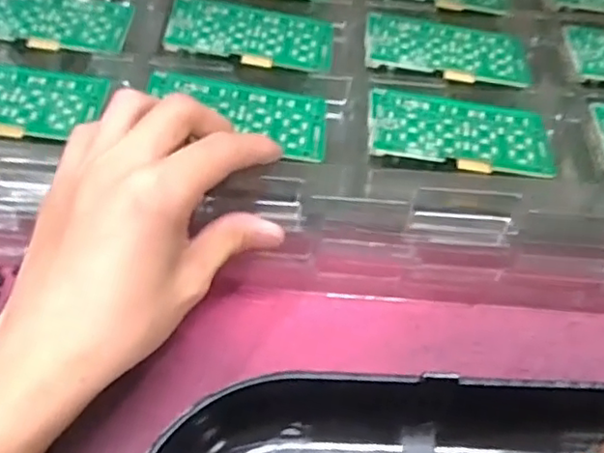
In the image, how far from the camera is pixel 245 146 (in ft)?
0.902

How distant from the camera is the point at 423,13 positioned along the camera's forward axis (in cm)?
39.7

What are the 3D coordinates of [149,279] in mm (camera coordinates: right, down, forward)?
(-59, 20, 242)

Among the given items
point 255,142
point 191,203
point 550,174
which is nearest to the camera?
point 191,203

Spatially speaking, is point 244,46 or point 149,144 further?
point 244,46

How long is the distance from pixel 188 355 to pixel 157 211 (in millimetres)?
101

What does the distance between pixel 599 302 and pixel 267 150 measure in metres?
0.197

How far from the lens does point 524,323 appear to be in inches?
13.23

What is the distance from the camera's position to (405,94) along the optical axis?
34.4 centimetres

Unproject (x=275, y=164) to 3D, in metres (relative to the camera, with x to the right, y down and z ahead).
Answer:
(-0.013, -0.030, 0.309)

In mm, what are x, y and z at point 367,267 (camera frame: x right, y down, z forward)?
(35, 22, 343)

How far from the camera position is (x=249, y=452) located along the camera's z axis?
0.283 meters

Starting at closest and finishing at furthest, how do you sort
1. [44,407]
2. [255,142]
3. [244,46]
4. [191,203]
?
[44,407] → [191,203] → [255,142] → [244,46]

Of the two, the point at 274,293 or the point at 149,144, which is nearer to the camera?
the point at 149,144

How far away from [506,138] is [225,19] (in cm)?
17.3

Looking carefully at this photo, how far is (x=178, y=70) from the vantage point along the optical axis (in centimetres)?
34.3

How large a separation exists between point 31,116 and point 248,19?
138mm

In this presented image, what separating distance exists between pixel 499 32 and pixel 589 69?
0.060 meters

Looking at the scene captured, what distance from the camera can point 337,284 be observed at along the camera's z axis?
34.2 cm

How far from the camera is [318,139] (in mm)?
330

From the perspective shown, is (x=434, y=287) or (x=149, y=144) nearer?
(x=149, y=144)

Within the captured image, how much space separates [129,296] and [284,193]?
0.101 m

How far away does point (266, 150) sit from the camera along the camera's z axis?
287mm
